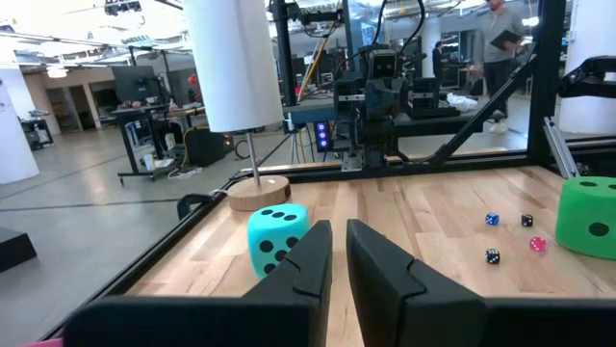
Suppose you drive the end effector forward by 20 in. Would you still come up short of the bright green die at x=587, y=208? Answer: no
What about the teal soft cube die at x=279, y=223, within 5.5 in of the jaw tips? Answer: no
Is the bright green die at x=587, y=208 further left than the gripper is? Answer: no
